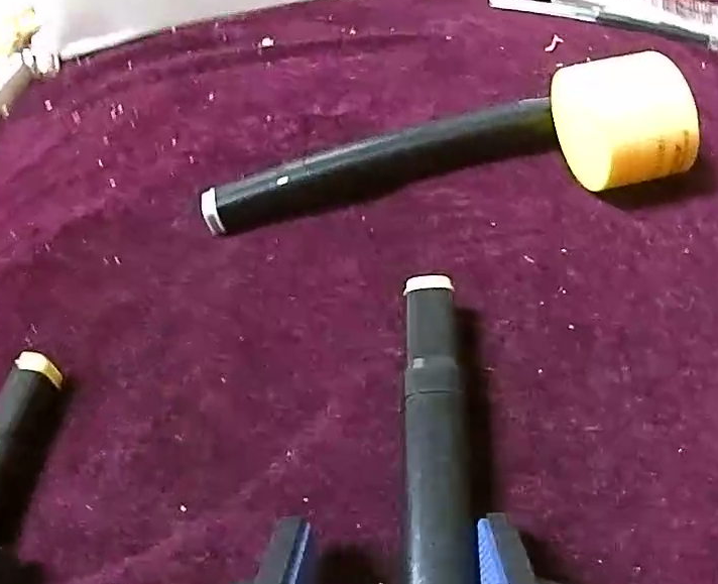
Q: Any idea how far pixel x=571, y=472 is from pixel x=178, y=409?
Options: 625mm | 101mm | 341mm | 186mm
A: 101mm
Q: What distance is pixel x=630, y=371 from the camera at?
Options: 83mm | 140mm
A: 140mm
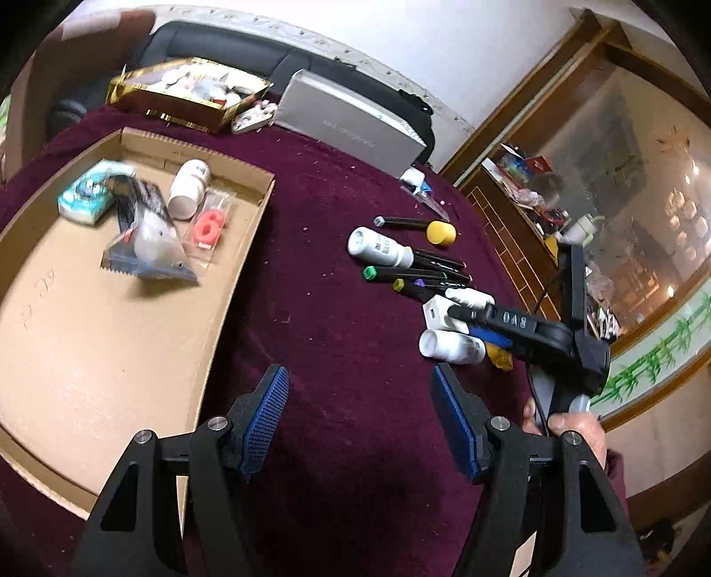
Q: Any idea how far pixel x=334, y=390 is from pixel x=184, y=262?
Options: 147mm | 99mm
A: 147mm
Q: What distance is pixel x=539, y=183 from the camera at?
Options: 523mm | 241mm | 1136mm
A: 1136mm
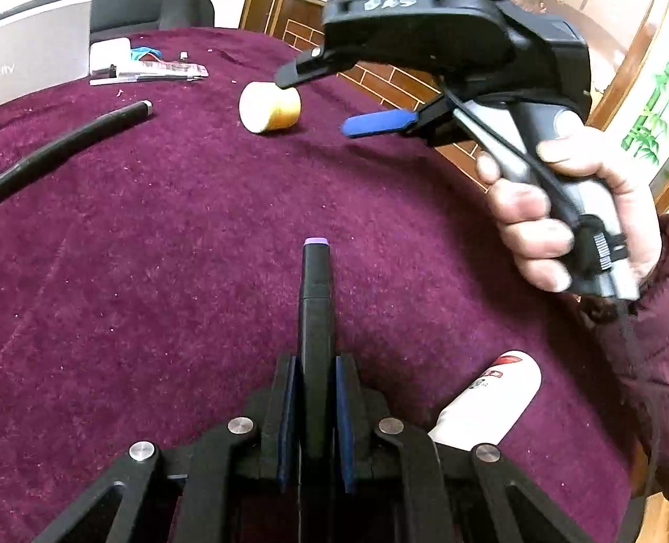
Q: Any idea how far pixel x=567, y=362 is from pixel x=115, y=286?
Options: 293mm | 628mm
A: 293mm
Q: What distance is pixel x=355, y=169 from the camera at?
Options: 141mm | 237mm
A: 237mm
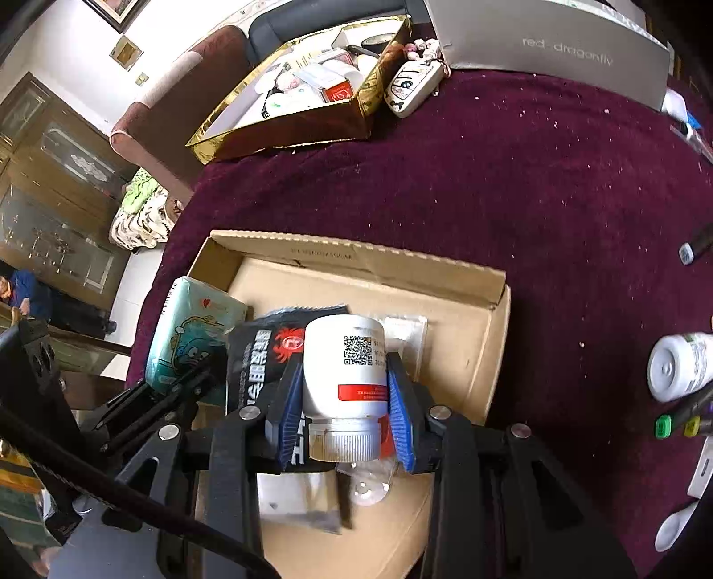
Q: Any idea how far pixel x=109, y=271 is from pixel x=436, y=157?
Options: 6539mm | 3081mm
A: 3081mm
Q: What distance is pixel x=325, y=335 from the camera at?
Options: 186mm | 102mm
A: 102mm
